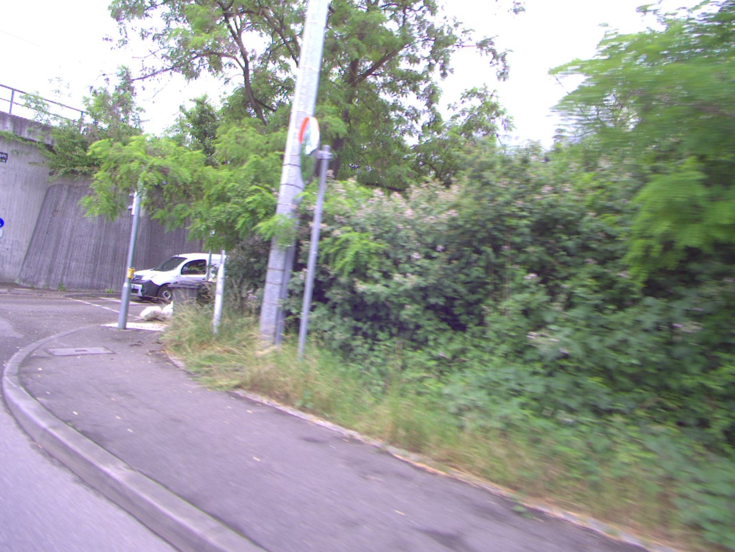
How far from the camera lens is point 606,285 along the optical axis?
536 cm

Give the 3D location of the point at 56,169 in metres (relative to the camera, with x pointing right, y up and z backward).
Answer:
(-11.62, 3.80, -17.07)

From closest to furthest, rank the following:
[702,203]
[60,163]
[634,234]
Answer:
[702,203] → [634,234] → [60,163]

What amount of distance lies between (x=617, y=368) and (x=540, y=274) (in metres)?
1.78

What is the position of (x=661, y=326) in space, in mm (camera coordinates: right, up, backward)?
(3248, -537, -4981)

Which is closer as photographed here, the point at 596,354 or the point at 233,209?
the point at 596,354

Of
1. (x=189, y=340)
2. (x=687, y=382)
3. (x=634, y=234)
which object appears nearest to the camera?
(x=687, y=382)

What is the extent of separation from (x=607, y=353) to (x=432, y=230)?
8.66 ft

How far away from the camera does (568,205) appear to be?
520 centimetres

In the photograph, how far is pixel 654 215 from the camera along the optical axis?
14.1 feet

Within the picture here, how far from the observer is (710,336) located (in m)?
4.31

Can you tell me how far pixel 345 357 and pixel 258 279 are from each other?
2852mm

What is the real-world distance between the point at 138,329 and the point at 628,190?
9105 mm

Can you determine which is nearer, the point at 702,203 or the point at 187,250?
the point at 702,203

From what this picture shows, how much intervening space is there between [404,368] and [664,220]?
3.55 m

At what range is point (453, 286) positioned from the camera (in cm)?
568

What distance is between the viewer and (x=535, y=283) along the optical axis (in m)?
5.01

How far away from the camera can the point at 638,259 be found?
4.80 meters

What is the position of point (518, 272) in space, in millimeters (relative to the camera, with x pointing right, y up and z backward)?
(1843, 46, -5528)

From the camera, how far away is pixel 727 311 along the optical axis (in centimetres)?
444

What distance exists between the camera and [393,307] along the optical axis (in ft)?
19.6

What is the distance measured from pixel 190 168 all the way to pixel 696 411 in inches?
313
